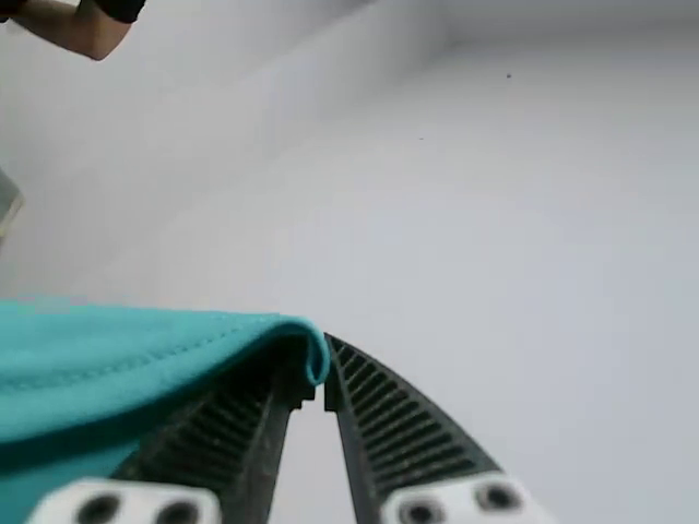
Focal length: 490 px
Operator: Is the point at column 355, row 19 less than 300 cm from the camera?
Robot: Yes.
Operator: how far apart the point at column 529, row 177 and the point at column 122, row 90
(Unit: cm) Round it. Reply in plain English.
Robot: distance from the point at column 529, row 177 to the point at column 122, row 90 is roughly 83 cm
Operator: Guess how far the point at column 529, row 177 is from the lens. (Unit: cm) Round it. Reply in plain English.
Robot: From where the picture was taken, the point at column 529, row 177 is about 71 cm away.
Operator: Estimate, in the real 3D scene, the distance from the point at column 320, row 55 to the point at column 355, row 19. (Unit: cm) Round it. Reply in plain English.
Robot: The real-world distance between the point at column 320, row 55 and the point at column 355, row 19 is approximately 12 cm.
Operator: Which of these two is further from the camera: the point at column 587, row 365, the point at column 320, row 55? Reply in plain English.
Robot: Out of the point at column 587, row 365 and the point at column 320, row 55, the one further from the camera is the point at column 320, row 55.
